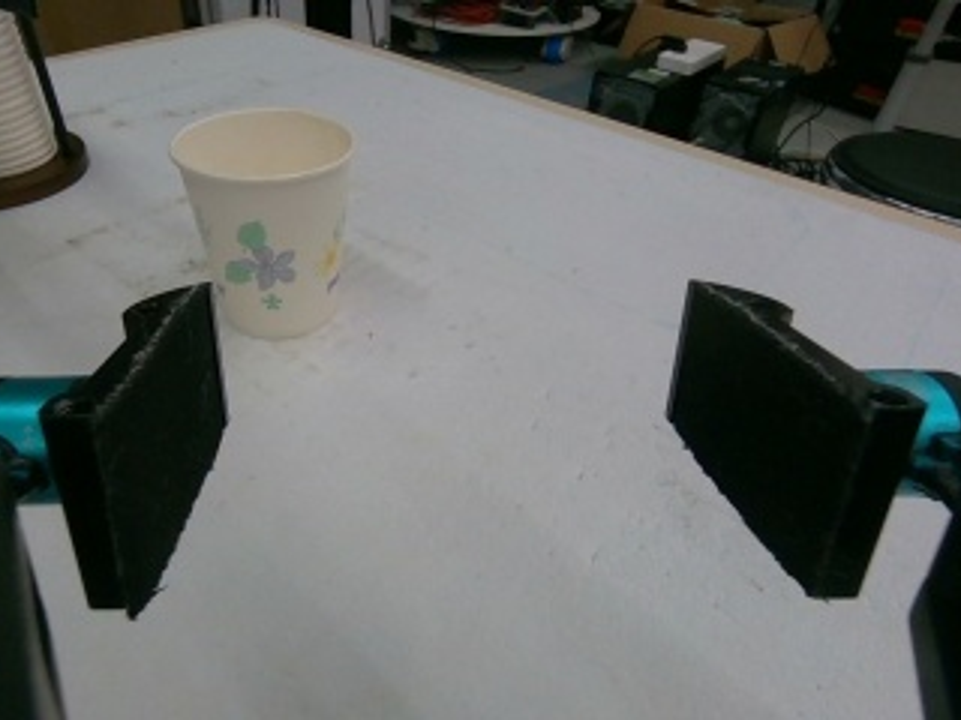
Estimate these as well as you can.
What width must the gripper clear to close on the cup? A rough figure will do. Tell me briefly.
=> Width-wise, the cup comes in at 57 millimeters.
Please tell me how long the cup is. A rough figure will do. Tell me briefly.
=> Lengthwise, the cup comes in at around 99 millimeters.
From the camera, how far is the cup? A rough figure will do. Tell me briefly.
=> The estimated depth of the cup from the camera is 288 millimeters.
